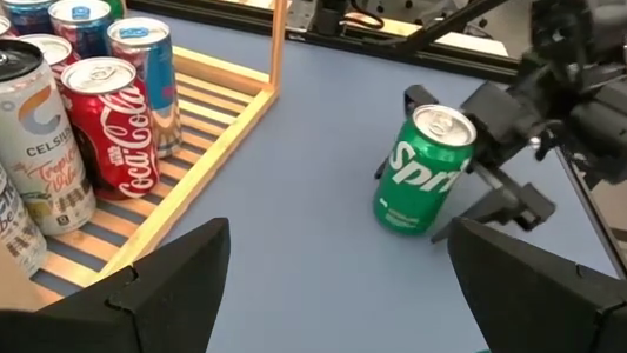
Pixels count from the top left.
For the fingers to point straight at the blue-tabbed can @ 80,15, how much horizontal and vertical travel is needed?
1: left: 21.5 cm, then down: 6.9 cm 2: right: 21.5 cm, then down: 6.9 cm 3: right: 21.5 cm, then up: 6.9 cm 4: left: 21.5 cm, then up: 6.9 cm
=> 4
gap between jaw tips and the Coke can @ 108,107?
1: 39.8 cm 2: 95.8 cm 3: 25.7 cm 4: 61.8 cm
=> 3
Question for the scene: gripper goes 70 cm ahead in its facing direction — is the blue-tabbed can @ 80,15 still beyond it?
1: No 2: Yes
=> 1
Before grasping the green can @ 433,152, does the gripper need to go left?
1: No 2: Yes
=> 1
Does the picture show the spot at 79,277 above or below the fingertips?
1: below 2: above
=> 1
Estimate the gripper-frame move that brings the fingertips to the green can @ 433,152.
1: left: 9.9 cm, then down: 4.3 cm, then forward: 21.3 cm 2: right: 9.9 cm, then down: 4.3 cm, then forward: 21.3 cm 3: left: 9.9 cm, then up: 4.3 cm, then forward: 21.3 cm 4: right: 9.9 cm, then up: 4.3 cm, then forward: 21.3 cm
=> 2
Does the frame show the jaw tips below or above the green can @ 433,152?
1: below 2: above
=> 1
